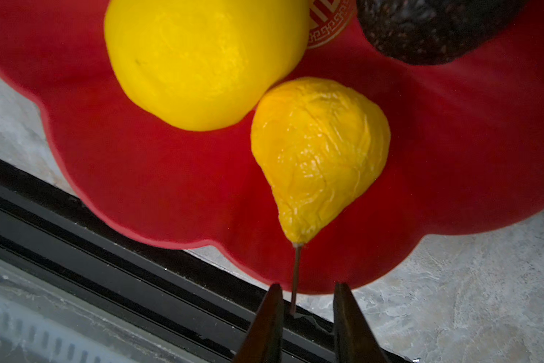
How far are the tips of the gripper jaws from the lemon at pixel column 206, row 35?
0.092 metres
